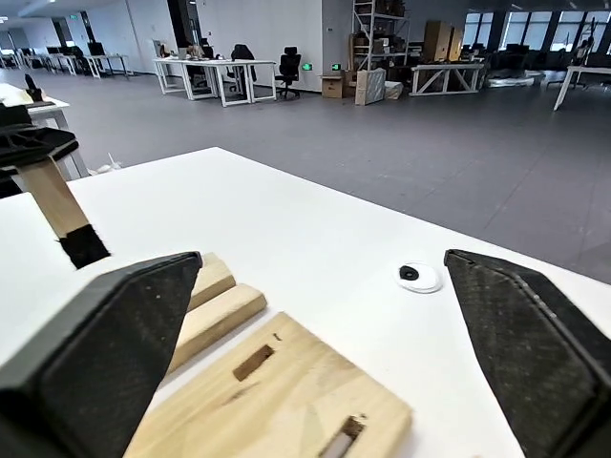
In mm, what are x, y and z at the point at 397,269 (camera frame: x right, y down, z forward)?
(107, 32, 367)

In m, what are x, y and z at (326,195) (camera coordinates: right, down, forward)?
(0.024, -0.094, 0.551)

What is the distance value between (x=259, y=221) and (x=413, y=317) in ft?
0.937

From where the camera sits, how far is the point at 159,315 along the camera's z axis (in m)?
0.075

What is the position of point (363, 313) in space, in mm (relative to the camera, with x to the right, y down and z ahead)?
(53, 74, 309)

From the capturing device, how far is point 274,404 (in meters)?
0.206

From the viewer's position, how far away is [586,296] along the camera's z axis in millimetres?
314

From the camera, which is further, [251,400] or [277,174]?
[277,174]

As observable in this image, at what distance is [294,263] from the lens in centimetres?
38.4

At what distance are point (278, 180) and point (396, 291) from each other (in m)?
0.382

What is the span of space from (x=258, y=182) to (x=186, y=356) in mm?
419

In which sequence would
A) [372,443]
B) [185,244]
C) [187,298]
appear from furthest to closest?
[185,244]
[372,443]
[187,298]

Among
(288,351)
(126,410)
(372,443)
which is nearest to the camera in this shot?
(126,410)

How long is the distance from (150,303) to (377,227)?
0.407 meters

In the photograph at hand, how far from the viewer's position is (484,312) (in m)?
0.079

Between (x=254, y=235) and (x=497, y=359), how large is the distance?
1.309ft

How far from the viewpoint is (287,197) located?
0.554m

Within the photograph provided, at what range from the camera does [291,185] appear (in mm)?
596

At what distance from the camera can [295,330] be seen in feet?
0.850

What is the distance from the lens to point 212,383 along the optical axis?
22.1 centimetres

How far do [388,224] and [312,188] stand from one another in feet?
0.620

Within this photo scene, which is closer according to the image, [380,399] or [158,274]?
[158,274]

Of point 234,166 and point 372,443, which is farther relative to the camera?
point 234,166
